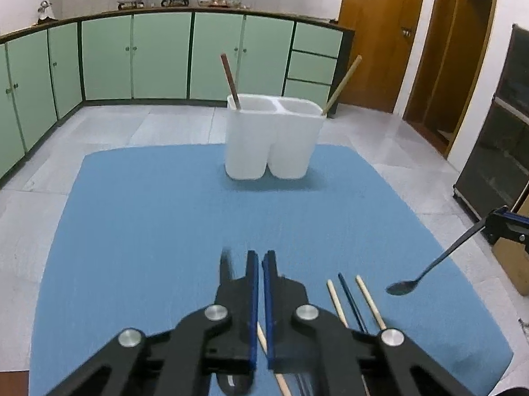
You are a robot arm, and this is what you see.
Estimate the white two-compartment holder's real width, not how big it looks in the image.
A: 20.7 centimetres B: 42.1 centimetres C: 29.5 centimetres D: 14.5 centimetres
D
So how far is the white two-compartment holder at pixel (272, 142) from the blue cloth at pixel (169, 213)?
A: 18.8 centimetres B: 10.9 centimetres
A
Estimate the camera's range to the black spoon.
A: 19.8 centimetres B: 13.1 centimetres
A
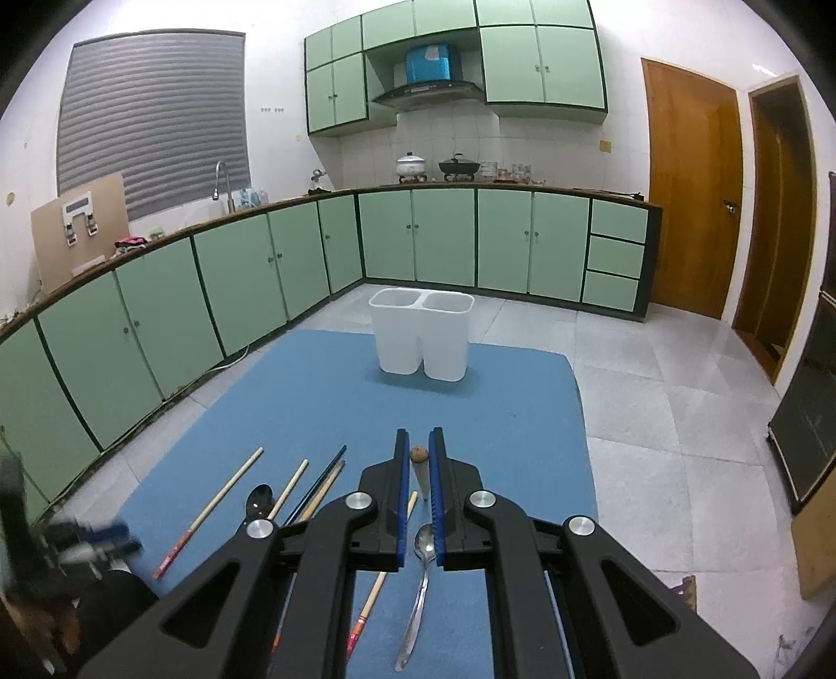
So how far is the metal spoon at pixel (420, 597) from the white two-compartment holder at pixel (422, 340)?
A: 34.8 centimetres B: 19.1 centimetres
A
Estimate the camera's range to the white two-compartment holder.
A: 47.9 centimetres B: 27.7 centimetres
A
